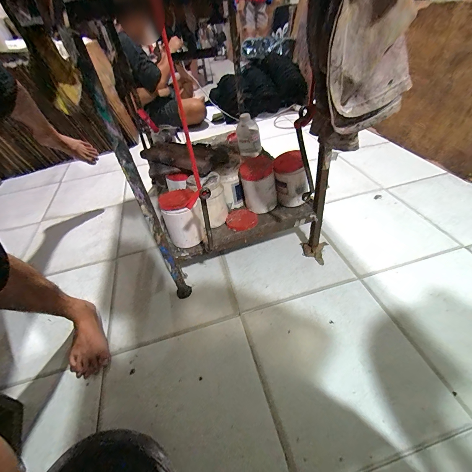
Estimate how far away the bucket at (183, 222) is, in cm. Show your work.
Edges: (173, 190), (191, 247)
True span: about 17.4 cm
Span in pixels = sqrt((191 - 173)^2 + (247 - 190)^2) = 60 px
Focal length: about 250 px
Depth = focal length * true span / span in pixels = 250 * 17.4 / 60 = 72.5 cm
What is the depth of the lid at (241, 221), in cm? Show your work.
Edges: (225, 220), (258, 220)
True span: about 10.3 cm
Span in pixels = 258 - 225 = 33 px
Depth = focal length * true span / span in pixels = 250 * 10.3 / 33 = 78.0 cm
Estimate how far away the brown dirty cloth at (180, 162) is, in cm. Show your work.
Edges: (141, 157), (239, 153)
True span: about 31.6 cm
Span in pixels = sqrt((239 - 141)^2 + (157 - 153)^2) = 98 px
Depth = focal length * true span / span in pixels = 250 * 31.6 / 98 = 80.6 cm
